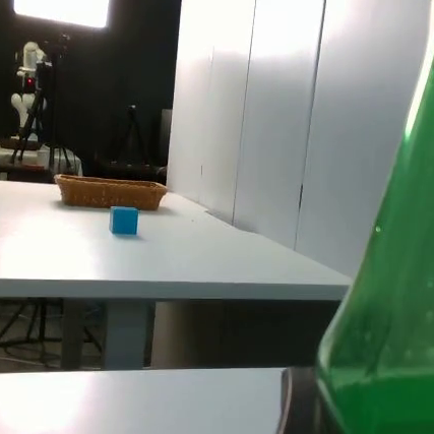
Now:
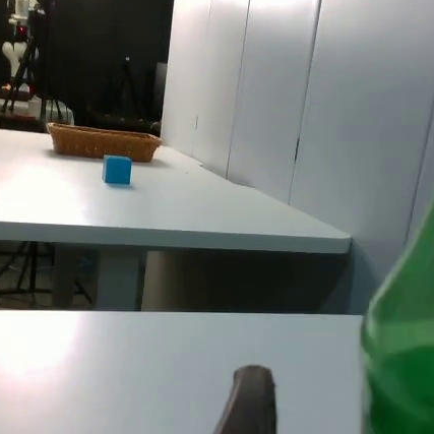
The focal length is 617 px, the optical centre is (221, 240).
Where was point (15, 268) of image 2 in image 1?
[25, 317]
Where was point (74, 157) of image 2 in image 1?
[82, 207]
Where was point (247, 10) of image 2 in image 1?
[248, 60]
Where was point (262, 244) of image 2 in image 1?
[269, 293]
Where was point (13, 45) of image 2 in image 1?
[22, 96]
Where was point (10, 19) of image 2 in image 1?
[19, 72]
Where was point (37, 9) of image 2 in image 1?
[44, 62]
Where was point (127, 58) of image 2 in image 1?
[133, 106]
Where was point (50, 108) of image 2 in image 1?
[58, 156]
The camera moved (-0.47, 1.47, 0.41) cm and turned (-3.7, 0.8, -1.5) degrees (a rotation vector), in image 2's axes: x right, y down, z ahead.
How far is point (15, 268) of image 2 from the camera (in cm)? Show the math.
Match in image 1: (25, 317)
Lens distortion: small
Corrected for the turn = (25, 317) rotated by (3.7, -0.8, 1.5) degrees = (15, 272)
Disparity in y = 272 - 268 = 4 px, too small to triangulate
Estimated depth ≈ 277.3 cm
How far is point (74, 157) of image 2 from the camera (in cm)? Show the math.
Match in image 1: (82, 207)
Lens distortion: small
Corrected for the turn = (82, 207) rotated by (3.7, -0.8, 1.5) degrees = (74, 163)
Disparity in y = 163 - 157 = 6 px, too small to triangulate
Estimated depth ≈ 154.9 cm
